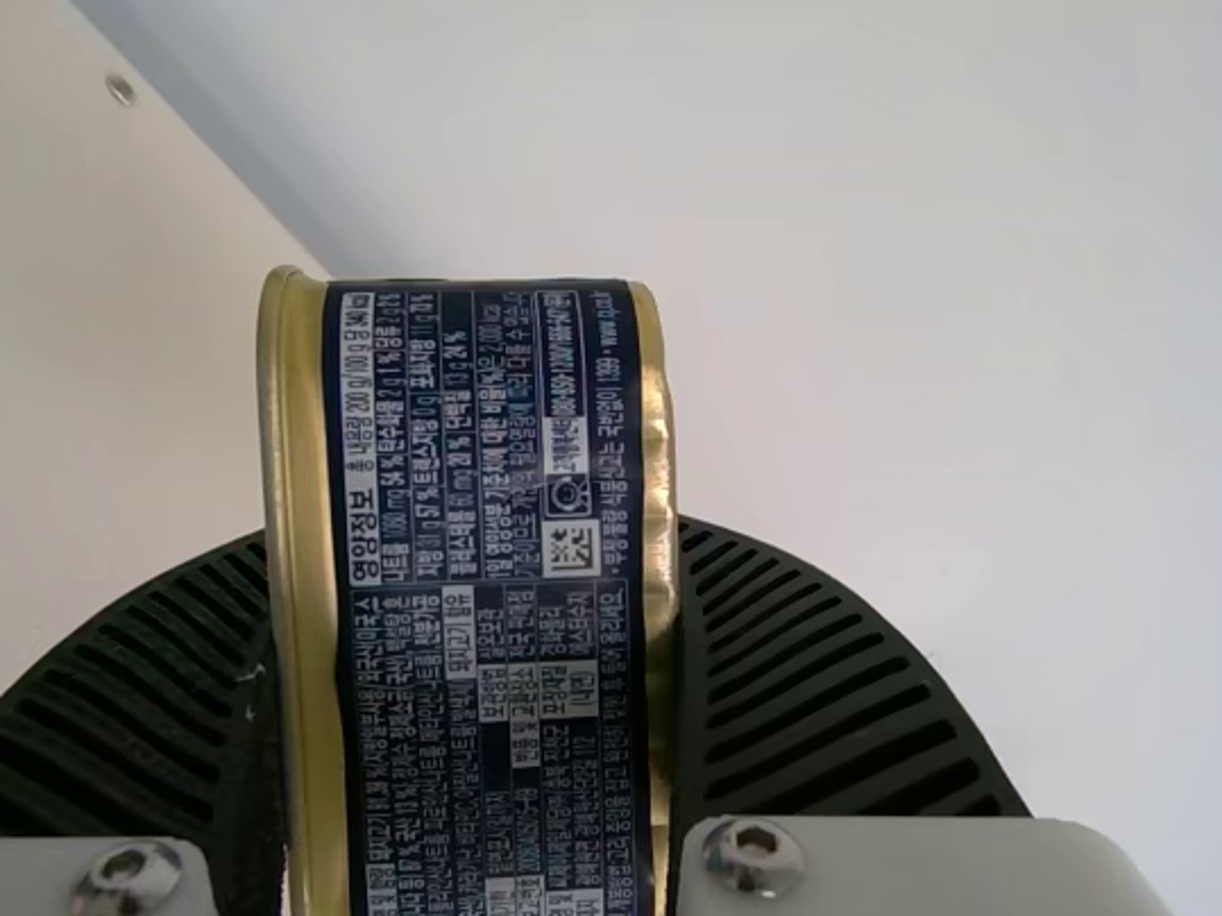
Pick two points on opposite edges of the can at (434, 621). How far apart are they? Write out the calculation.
Real span ≈ 4.7 cm
Endpoints: (275, 630), (676, 608)
Apparent span = √((676 − 275)² + (630 − 608)²) = 402 px
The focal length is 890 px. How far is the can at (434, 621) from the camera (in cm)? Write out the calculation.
Depth = focal length × real span ÷ apparent span = 890 × 4.7 ÷ 402 = 10.4 cm
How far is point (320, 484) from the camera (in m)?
0.101
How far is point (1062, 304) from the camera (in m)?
0.548
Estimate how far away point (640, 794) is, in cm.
10.8
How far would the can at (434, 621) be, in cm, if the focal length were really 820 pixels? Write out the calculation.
Depth = focal length × real span ÷ apparent span = 820 × 4.7 ÷ 402 = 9.6 cm
